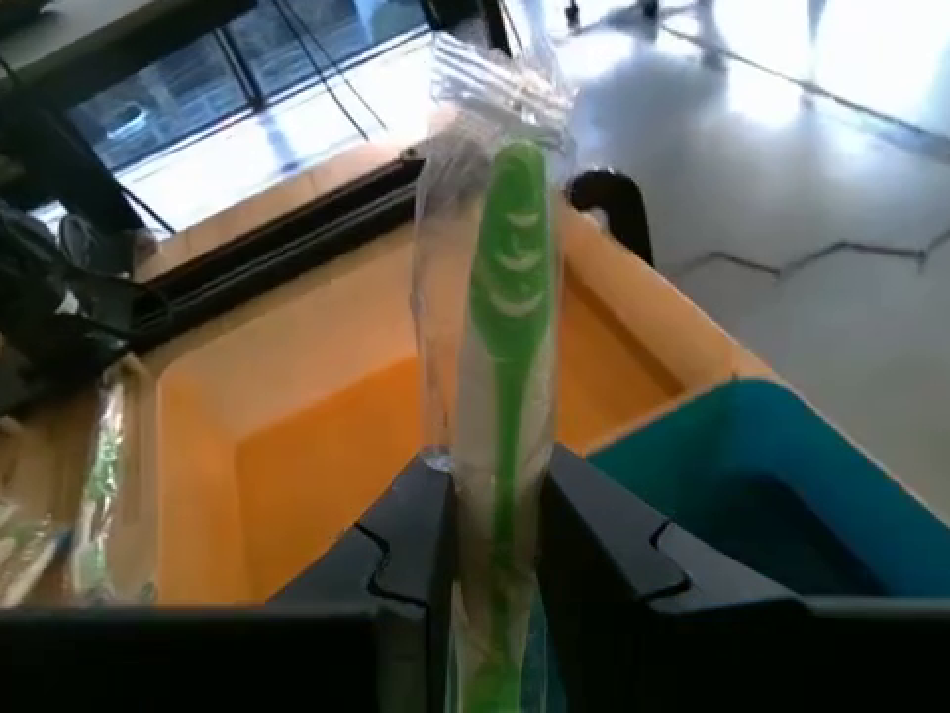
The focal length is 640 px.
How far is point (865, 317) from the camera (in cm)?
128.7
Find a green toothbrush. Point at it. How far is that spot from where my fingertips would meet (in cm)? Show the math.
Where the fingertips would meet: pixel (498, 464), depth ≈ 10.9 cm
Green toothbrush: pixel (505, 412), depth ≈ 8.3 cm
Forward = object depth - fingertip depth = 8.3 - 10.9 = -2.6 cm
Right of the fingertips ≈ -0.2 cm
Down from the fingertips ≈ -1.1 cm
Total distance = √(forward² + right² + down²) = √((-2.6)² + (-0.2)² + (-1.1)²) = 2.8 cm
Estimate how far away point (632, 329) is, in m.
0.335
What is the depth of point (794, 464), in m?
0.240
